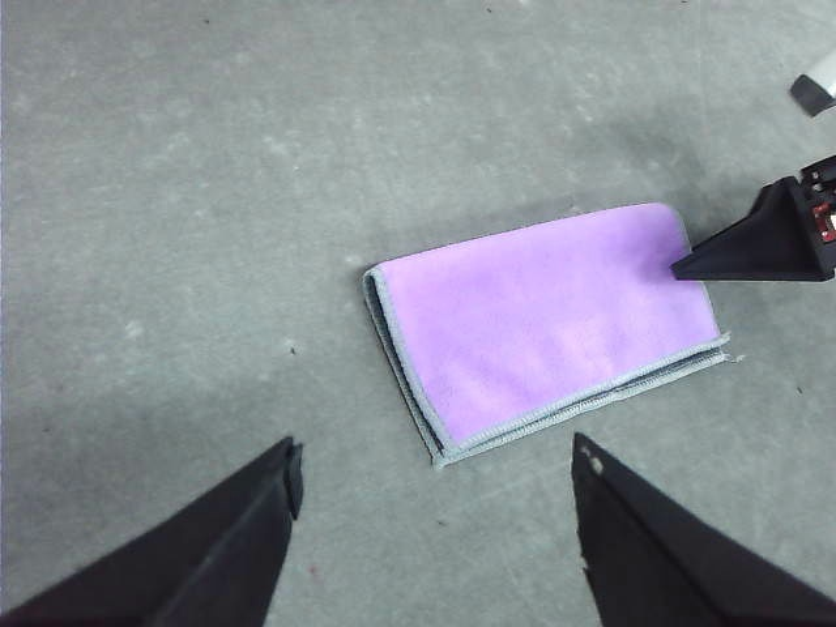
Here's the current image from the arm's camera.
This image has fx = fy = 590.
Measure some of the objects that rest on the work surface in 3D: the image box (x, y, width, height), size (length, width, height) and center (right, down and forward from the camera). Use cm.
- purple cloth: [367, 204, 355, 244]; [24.6, 11.3, 2.0]; [9.6, -0.5, 38.3] cm

